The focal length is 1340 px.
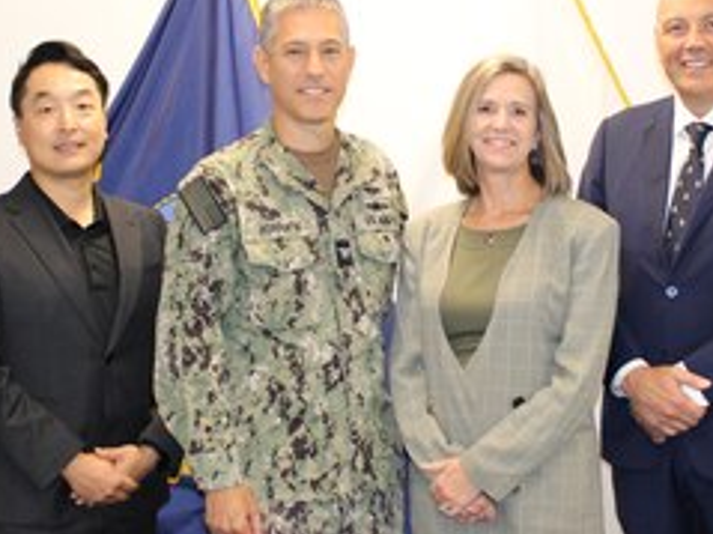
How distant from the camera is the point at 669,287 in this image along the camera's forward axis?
8.77 feet

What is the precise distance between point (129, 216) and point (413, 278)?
0.62 m

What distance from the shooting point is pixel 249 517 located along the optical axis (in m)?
2.50

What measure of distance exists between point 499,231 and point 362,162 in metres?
0.31

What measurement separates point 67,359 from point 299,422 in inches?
19.3

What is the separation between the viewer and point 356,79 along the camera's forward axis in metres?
3.78

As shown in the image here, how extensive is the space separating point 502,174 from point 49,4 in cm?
175

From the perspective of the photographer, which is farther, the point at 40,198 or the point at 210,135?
the point at 210,135

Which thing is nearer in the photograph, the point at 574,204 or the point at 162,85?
the point at 574,204

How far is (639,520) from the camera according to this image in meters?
2.78

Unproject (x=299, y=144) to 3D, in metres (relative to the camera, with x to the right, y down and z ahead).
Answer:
(-0.11, -0.24, 2.60)

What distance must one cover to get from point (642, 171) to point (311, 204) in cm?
73

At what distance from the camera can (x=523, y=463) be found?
2.49 metres

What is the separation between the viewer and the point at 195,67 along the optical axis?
328cm

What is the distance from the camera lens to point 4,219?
2.67 meters

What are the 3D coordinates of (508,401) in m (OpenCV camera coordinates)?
(0.29, 0.25, 2.53)

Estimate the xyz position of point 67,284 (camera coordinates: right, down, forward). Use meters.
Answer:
(-0.57, 0.03, 2.66)

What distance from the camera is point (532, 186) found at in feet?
8.71

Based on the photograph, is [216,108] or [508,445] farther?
[216,108]

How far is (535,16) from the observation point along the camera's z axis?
12.1ft

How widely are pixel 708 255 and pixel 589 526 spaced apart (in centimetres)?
58
